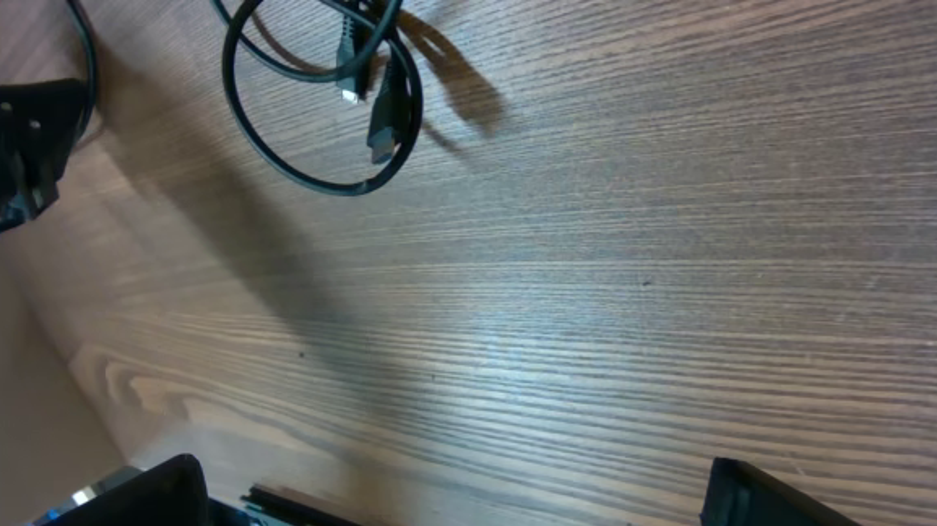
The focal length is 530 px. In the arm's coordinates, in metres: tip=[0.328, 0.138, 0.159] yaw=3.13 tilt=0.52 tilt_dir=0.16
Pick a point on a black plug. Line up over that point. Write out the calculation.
Black plug: pixel (392, 107)
Spot straight below the gripper: (664, 204)
Error right in the image: about -0.113 m
Error up in the image: about 0.034 m
Image right, in the arm's axes = (cos(yaw), sin(yaw)) = (cos(3.13), sin(3.13)) = (-1.000, 0.012)
Image up, in the arm's axes = (-sin(yaw), cos(yaw)) = (-0.012, -1.000)
Move = error right * image right + error up * image up = -0.113 * (-1.000, 0.012) + 0.034 * (-0.012, -1.000) = (0.113, -0.035) m
Goal = tip + move = (0.328, 0.138) + (0.113, -0.035) = (0.441, 0.103) m
Length of the move = sqrt(0.113^2 + (-0.035)^2) = 0.118 m
Lined up before the move (within 0.02 m)? 0.118 >= 0.02, so no
